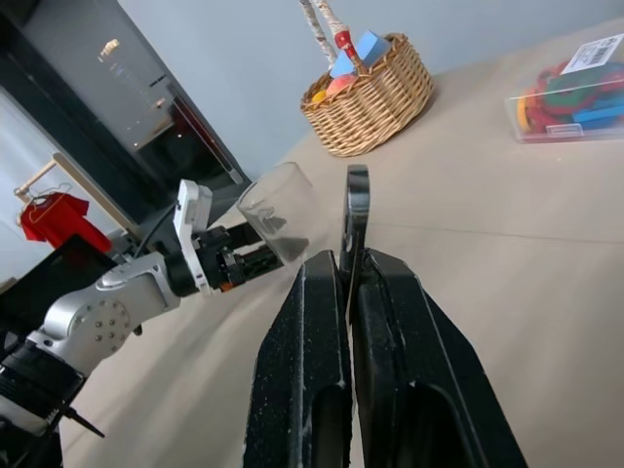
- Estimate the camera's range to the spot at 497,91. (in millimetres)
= 486
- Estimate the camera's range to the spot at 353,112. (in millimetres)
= 535
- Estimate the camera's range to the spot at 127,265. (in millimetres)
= 402
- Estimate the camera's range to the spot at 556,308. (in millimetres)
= 238
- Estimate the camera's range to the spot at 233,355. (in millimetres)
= 383
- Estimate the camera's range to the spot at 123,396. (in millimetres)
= 438
